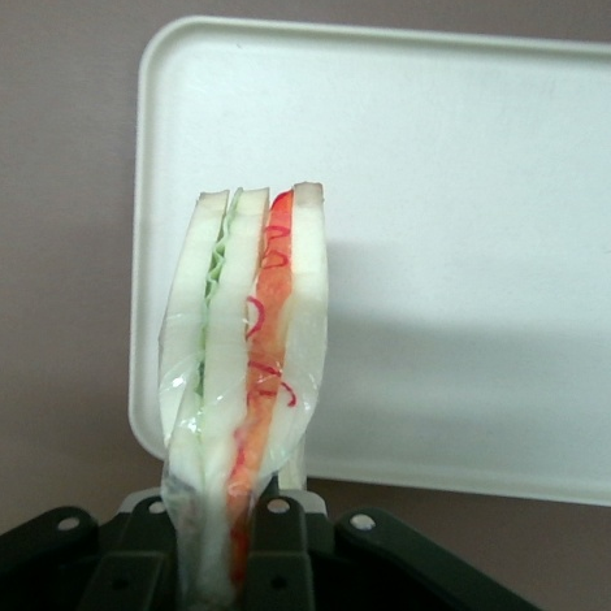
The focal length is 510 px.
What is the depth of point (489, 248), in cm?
30.0
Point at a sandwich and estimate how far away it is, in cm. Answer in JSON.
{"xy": [242, 376], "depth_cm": 14.2}
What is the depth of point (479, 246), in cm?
30.0
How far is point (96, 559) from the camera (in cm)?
10.6
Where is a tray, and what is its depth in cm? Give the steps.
Position in the image: (476, 247)
Edge pixels: (398, 484), (428, 34)
Size in the image = √((428 − 398)² + (484 − 34)²) = 451 px
Physical size ≈ 27.3 cm
Distance = focal length × physical size / size in the image = 510 × 27.3 / 451 = 30.9 cm
